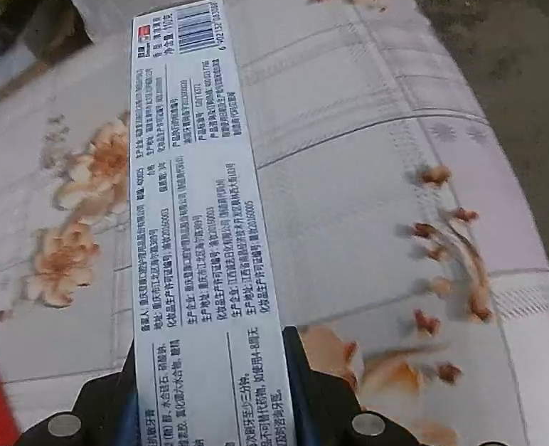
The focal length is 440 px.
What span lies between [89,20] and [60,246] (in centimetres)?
88.6

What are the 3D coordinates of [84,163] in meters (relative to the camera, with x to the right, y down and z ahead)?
(-0.150, -0.048, 0.322)

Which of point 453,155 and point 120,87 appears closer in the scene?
point 453,155

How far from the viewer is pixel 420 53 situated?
26.4cm

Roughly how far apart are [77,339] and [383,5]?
31.7 centimetres

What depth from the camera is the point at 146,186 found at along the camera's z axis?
0.108 metres

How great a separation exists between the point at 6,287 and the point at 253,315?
283 millimetres

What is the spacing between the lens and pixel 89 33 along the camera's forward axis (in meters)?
0.967

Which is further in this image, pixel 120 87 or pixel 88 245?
pixel 120 87

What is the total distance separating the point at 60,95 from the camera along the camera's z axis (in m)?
0.399

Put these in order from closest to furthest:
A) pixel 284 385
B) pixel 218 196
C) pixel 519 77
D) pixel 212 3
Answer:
1. pixel 284 385
2. pixel 218 196
3. pixel 212 3
4. pixel 519 77

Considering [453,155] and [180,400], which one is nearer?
[180,400]

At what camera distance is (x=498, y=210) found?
0.201 m

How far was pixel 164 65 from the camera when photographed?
12.7 centimetres

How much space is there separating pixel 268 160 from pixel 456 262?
120mm

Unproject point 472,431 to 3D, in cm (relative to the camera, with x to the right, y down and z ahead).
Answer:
(8.2, 8.0, 14.7)

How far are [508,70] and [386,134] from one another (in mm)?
759

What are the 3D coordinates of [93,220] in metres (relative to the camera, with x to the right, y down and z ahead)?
(-0.125, -0.003, 0.286)

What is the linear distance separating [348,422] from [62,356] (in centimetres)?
22.3

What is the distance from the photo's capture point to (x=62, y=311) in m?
0.254

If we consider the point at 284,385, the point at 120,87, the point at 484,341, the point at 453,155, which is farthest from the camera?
the point at 120,87

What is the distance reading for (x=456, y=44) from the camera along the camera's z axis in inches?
34.21

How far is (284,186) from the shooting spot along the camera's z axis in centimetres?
23.8
